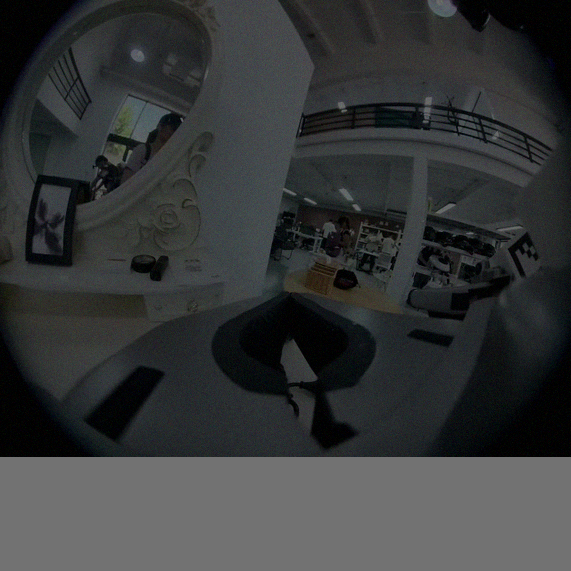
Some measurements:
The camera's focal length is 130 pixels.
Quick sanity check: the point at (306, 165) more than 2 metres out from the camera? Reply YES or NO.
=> YES
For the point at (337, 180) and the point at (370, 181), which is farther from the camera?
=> the point at (337, 180)
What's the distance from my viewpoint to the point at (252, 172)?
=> 0.45 metres
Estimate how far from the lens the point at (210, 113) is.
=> 0.26 metres
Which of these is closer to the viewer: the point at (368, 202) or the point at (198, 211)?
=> the point at (198, 211)
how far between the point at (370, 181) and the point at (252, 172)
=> 3.66 metres
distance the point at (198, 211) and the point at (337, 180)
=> 4.14 metres
